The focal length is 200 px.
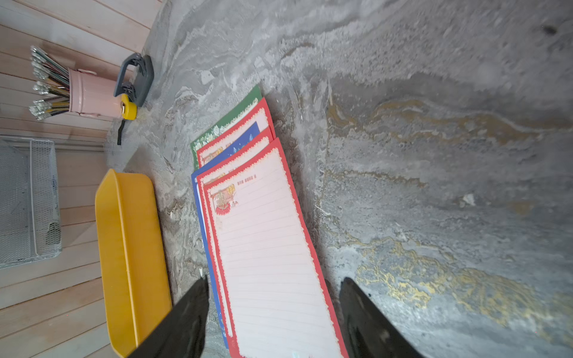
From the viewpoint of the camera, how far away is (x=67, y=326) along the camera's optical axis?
0.600 metres

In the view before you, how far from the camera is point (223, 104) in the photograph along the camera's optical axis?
28.1 cm

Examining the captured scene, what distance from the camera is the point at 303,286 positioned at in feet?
0.665

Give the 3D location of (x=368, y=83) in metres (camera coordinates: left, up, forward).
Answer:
(-0.075, 0.070, 0.161)

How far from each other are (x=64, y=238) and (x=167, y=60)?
67.5 cm

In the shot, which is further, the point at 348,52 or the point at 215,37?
the point at 215,37

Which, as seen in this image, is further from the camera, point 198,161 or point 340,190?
point 198,161

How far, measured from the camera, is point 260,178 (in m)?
0.235

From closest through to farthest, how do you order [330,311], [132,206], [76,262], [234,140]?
[330,311] → [234,140] → [132,206] → [76,262]

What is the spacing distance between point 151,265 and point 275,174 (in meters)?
0.335

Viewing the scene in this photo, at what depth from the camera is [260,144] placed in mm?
228

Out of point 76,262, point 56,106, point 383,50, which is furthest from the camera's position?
point 76,262

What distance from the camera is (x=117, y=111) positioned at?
52.8 cm

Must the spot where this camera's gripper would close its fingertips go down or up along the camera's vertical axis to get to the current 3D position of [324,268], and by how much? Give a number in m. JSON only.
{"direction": "down", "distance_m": 0.032}

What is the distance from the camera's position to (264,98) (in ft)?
0.707

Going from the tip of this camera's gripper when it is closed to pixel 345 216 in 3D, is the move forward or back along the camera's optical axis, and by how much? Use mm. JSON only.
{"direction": "forward", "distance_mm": 82}

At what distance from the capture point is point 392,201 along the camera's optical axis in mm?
154

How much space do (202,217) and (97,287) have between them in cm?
66.0

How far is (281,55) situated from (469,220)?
207mm

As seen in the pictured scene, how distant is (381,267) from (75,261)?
0.907m

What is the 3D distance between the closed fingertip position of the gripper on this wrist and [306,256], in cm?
10.6

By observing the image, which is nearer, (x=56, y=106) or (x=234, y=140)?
(x=234, y=140)

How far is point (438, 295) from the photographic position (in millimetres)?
138

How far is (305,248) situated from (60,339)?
852 mm

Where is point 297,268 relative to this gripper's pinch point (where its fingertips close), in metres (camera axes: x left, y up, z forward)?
(-0.022, -0.038, 0.111)

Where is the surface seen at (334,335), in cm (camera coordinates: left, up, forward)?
(-5.5, -13.7, 18.5)

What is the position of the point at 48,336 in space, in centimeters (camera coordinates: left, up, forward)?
(64.7, -42.7, 57.1)
